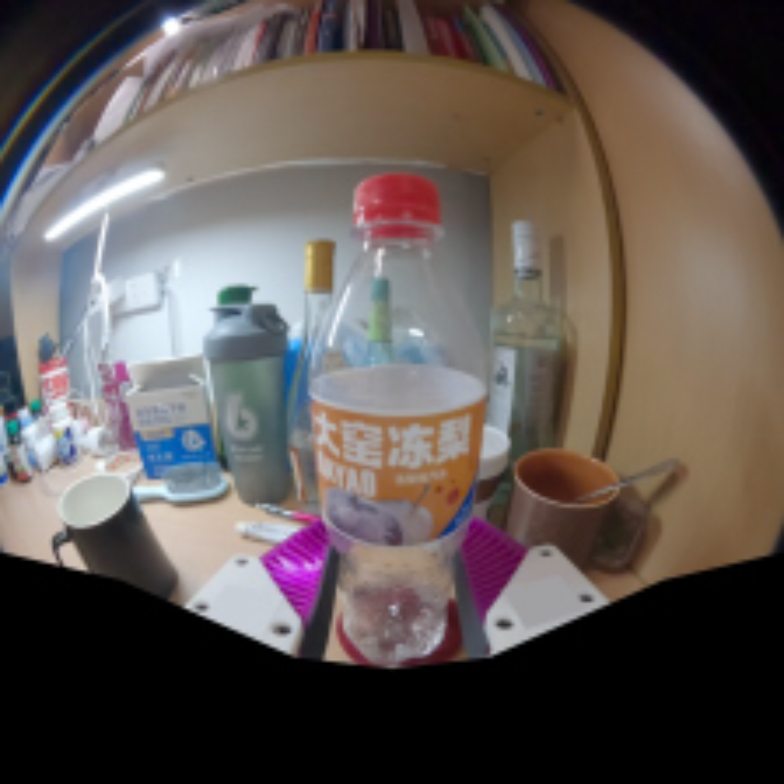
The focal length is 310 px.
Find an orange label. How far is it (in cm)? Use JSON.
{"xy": [383, 481], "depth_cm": 8.2}
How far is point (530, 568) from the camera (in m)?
0.080
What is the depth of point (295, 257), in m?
0.537
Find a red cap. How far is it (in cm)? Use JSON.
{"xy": [386, 197], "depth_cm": 7.7}
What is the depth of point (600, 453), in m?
0.266
